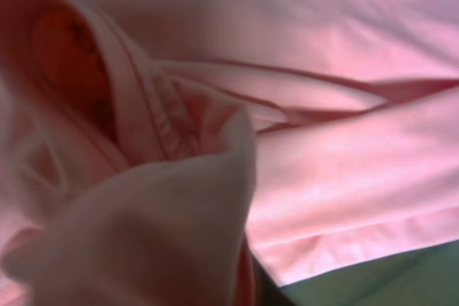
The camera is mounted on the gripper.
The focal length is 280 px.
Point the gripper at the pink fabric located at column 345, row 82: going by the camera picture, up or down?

Up.

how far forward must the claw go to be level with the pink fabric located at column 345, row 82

About 6.4 cm.

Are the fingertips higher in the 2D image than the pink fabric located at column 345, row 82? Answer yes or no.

No.

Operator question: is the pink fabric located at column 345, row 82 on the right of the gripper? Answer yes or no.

Yes.

